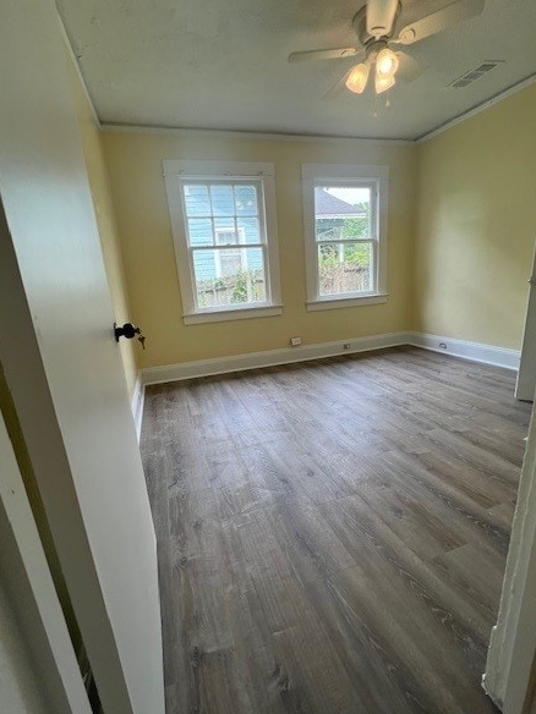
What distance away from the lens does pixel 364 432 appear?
2245 millimetres

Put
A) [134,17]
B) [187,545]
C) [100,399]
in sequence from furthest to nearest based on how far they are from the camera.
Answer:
[134,17] → [187,545] → [100,399]

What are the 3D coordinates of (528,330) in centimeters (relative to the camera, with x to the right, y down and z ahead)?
(204, -21, 254)

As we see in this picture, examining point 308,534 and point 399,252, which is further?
point 399,252

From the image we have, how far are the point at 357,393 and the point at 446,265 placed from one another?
2124 mm

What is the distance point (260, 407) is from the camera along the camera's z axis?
274 cm

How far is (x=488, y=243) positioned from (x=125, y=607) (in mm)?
4066

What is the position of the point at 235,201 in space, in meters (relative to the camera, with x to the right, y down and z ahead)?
(-0.36, -1.72, 3.44)

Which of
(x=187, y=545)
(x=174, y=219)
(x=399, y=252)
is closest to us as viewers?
(x=187, y=545)

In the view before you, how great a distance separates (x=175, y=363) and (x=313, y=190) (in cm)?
256

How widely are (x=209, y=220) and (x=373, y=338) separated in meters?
2.58

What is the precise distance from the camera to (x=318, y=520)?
148 centimetres

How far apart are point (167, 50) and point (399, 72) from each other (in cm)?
152

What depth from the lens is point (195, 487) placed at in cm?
175

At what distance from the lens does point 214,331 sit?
11.9 ft

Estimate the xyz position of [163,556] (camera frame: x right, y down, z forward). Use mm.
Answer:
(-447, 849, 1320)

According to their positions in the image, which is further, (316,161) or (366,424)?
(316,161)

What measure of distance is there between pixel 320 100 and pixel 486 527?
3.31 metres

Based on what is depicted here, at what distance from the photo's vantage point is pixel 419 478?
1729mm

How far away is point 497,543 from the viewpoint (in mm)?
1313

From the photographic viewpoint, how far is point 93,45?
75.0 inches

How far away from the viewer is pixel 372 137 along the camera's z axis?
12.2ft

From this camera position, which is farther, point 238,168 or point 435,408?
point 238,168
